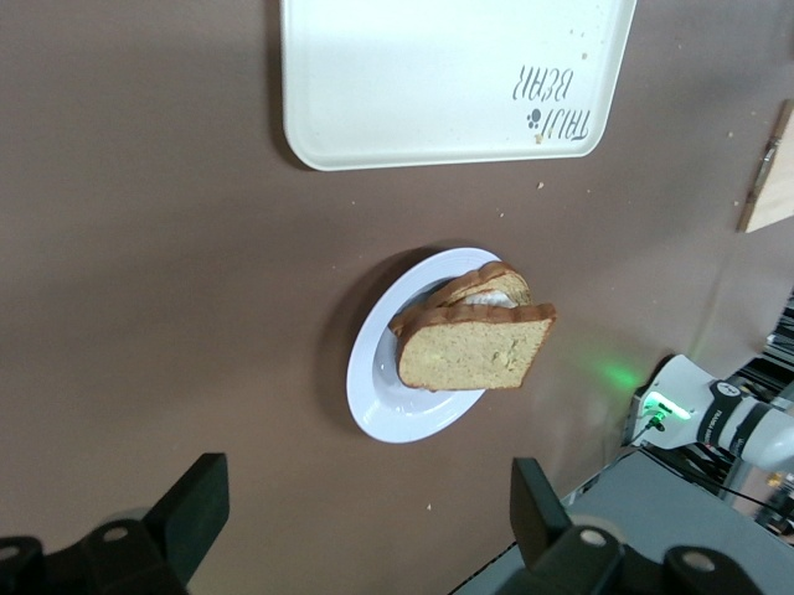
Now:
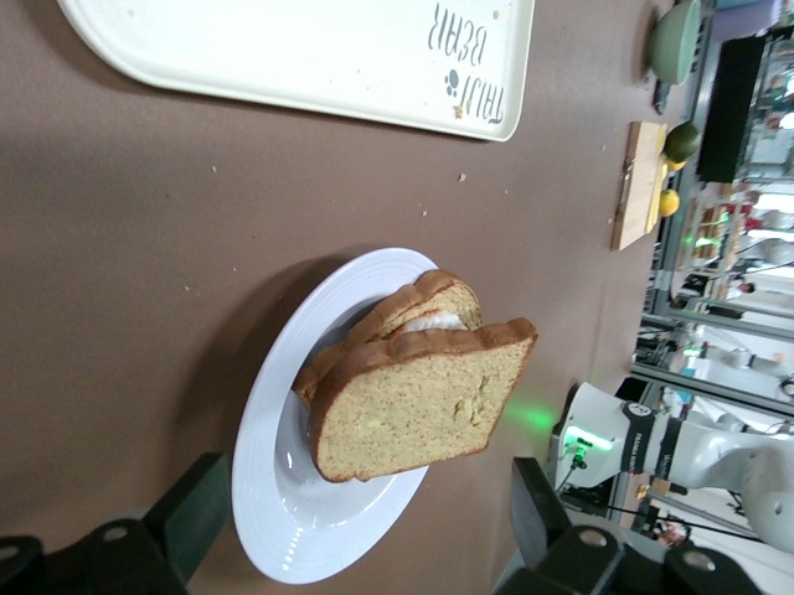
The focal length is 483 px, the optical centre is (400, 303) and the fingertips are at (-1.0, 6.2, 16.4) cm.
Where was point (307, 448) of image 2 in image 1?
[395, 364]
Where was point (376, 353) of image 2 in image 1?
[437, 315]
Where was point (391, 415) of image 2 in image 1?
[446, 354]
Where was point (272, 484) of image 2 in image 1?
[370, 380]
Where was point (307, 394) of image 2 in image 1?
[396, 332]
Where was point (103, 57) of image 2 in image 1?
[302, 160]
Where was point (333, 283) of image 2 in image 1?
[416, 270]
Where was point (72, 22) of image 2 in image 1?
[289, 144]
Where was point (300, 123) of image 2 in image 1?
[409, 171]
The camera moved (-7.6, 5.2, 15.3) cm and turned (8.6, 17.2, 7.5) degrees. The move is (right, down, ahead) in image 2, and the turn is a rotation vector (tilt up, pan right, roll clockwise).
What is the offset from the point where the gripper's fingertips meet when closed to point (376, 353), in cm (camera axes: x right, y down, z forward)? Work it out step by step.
In image 1: (437, 315)
Lens distortion: small
Corrected for the turn = (437, 315) rotated by (-8.6, -17.2, -7.5) degrees = (296, 394)
Disparity in x = 296 - 376 = -80 px
Pixels from centre = 296 - 400 = -104 px
Depth = (focal length * move right - pixels from centre * move ahead) / disparity = (483 * (-7.6) - (-104) * 15.3) / (-80) = (-3670.8 - (-1591.2)) / (-80) = -2079.6 / (-80) = 26.0 cm
Right of the camera = (x - centre x) * depth / focal length = (376 - 400) * 26.0 / 483 = -1.3 cm
Down from the camera = (y - centre y) * depth / focal length = (353 - 303) * 26.0 / 483 = 2.7 cm
From the fingertips = (right, down, depth) - fingertips = (-1.3, 2.7, 26.0) - (-1.0, 6.2, 16.4) = (-0.3, -3.5, 9.6) cm
Would closing now pinch that exact spot? no
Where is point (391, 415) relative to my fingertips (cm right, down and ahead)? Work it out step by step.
In image 1: (446, 354)
Lens distortion: small
Corrected for the turn = (446, 354) rotated by (-8.6, -17.2, -7.5) degrees = (310, 434)
Disparity in x = 310 - 391 = -81 px
Pixels from centre = 310 - 400 = -90 px
Depth = (focal length * move right - pixels from centre * move ahead) / disparity = (483 * (-7.6) - (-90) * 15.3) / (-81) = (-3670.8 - (-1377)) / (-81) = -2293.8 / (-81) = 28.3 cm
Right of the camera = (x - centre x) * depth / focal length = (391 - 400) * 28.3 / 483 = -0.5 cm
Down from the camera = (y - centre y) * depth / focal length = (415 - 303) * 28.3 / 483 = 6.6 cm
From the fingertips = (right, down, depth) - fingertips = (-0.5, 6.6, 28.3) - (-1.0, 6.2, 16.4) = (0.5, 0.4, 11.9) cm
Would closing now pinch that exact spot? no
